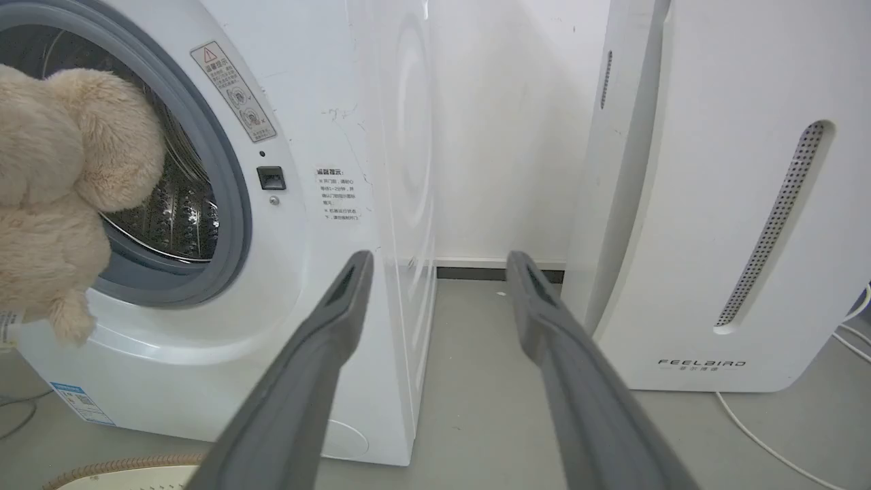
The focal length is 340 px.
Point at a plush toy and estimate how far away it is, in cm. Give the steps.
Position in the image: (79, 124)
Endpoints: (81, 69), (81, 343)
Apparent span = 343 - 69 = 274 px
Real span: about 22.2 cm
Distance from the camera = focal length * real span / apparent span = 340 * 22.2 / 274 = 27.5 cm
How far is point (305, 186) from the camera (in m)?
0.285
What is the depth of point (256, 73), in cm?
24.4
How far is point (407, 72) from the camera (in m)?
0.424
